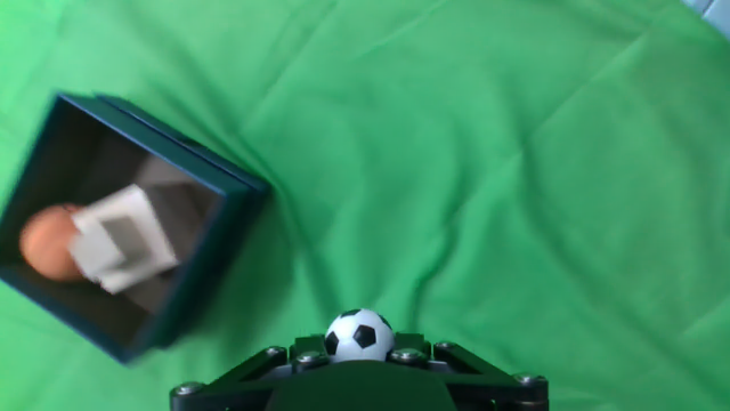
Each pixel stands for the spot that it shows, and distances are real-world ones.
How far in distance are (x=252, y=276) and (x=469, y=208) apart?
185mm

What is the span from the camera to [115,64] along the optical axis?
42.9 centimetres

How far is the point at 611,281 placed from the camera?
382mm

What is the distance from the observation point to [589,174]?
1.244 feet

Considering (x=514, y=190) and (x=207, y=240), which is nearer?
(x=207, y=240)

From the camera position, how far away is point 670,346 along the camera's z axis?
37.9 cm

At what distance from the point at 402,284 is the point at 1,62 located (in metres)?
0.39

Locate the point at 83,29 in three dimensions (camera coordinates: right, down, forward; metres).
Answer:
(-0.237, -0.143, 0.431)

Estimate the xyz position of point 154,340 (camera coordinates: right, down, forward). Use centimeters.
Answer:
(-15.6, 10.2, 37.7)

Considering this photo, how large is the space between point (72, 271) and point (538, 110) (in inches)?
14.58

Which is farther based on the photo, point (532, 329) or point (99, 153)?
point (99, 153)

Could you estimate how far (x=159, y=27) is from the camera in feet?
1.38

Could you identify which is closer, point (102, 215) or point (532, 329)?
point (102, 215)

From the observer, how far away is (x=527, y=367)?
396mm

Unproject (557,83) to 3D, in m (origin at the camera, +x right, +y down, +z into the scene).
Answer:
(0.138, -0.085, 0.377)

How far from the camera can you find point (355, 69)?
39.9 cm

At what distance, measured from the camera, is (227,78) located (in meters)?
0.41

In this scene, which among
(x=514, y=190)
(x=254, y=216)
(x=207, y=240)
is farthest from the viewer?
(x=254, y=216)

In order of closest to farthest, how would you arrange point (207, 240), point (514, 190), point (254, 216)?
1. point (207, 240)
2. point (514, 190)
3. point (254, 216)

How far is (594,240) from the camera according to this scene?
0.38 meters

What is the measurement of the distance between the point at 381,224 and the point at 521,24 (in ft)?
0.59

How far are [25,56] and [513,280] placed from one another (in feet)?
1.47

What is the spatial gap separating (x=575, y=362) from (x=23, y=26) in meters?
0.53
